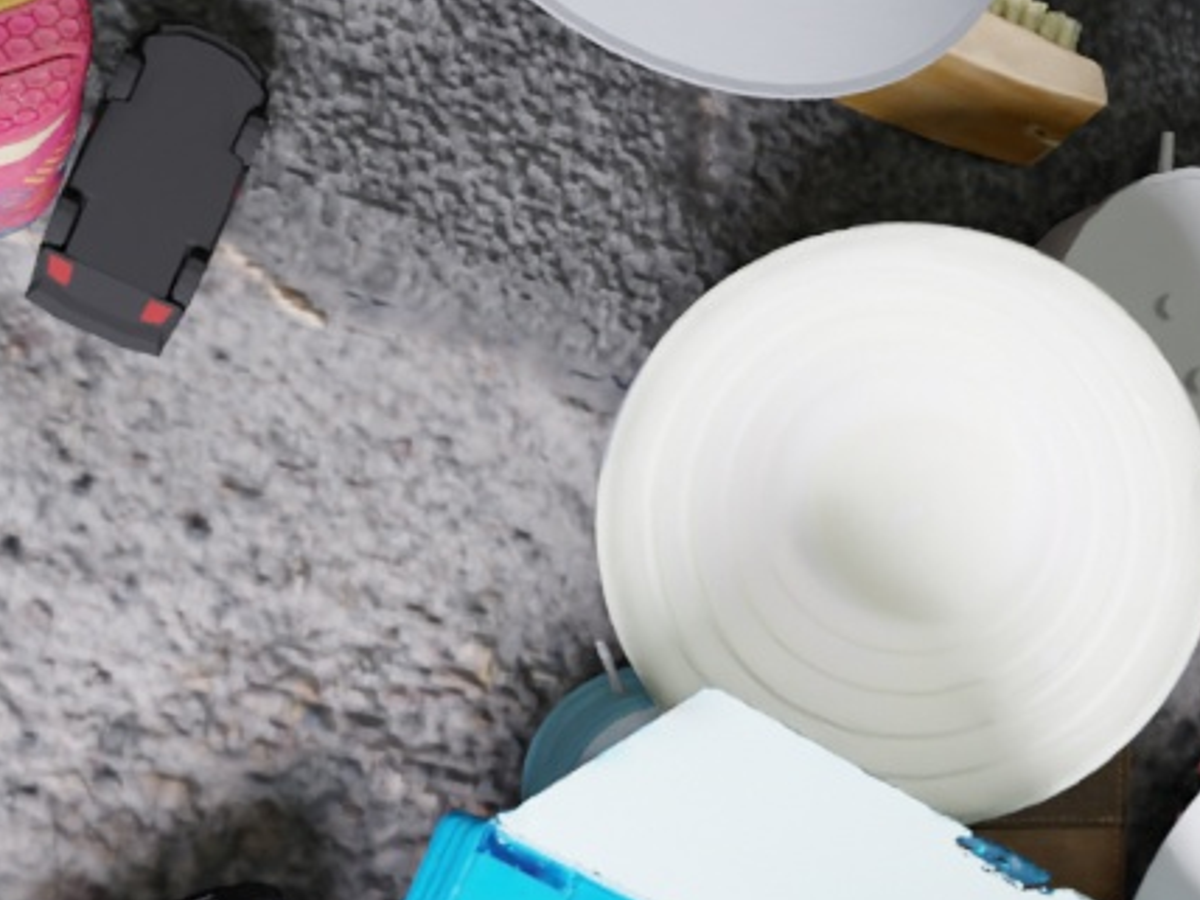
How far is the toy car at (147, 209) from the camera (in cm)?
70.6
